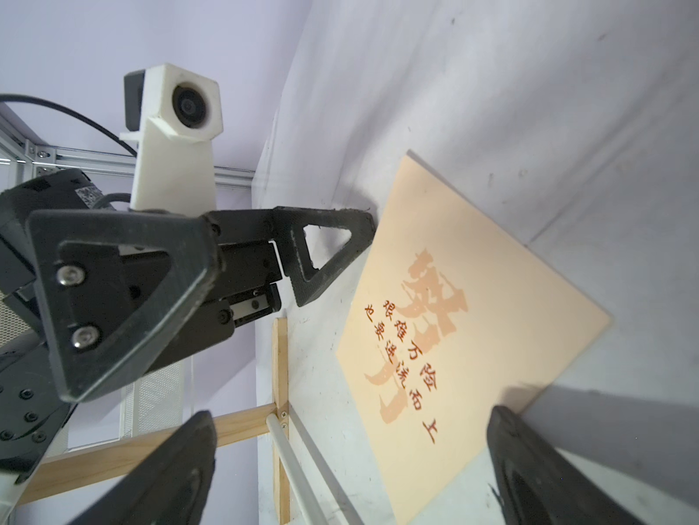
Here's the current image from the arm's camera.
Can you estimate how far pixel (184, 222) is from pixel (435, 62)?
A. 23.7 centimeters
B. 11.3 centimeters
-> B. 11.3 centimeters
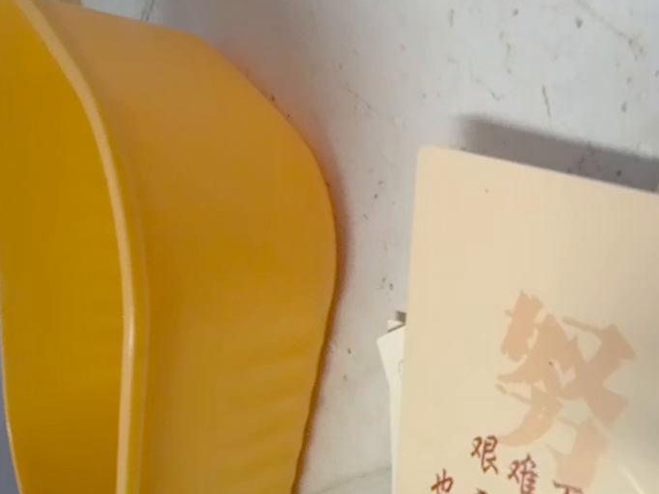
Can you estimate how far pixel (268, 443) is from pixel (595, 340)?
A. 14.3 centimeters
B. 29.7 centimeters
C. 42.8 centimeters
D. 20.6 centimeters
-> A. 14.3 centimeters
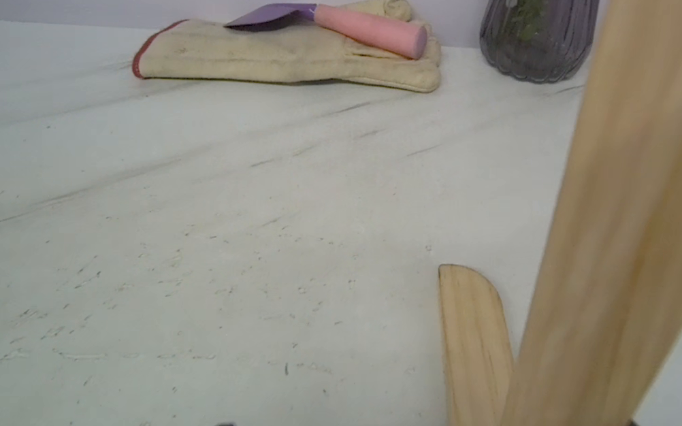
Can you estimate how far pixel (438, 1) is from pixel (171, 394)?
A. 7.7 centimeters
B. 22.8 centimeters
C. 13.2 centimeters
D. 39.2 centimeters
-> D. 39.2 centimeters
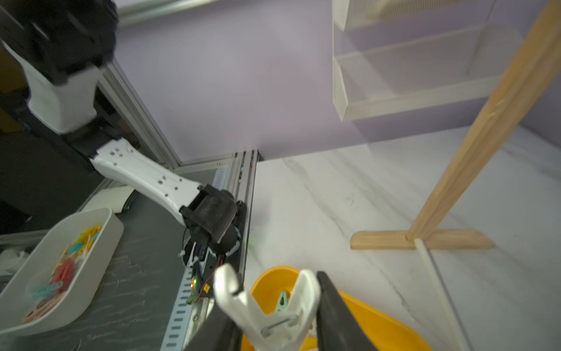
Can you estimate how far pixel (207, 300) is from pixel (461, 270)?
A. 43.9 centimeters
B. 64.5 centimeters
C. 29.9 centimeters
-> A. 43.9 centimeters
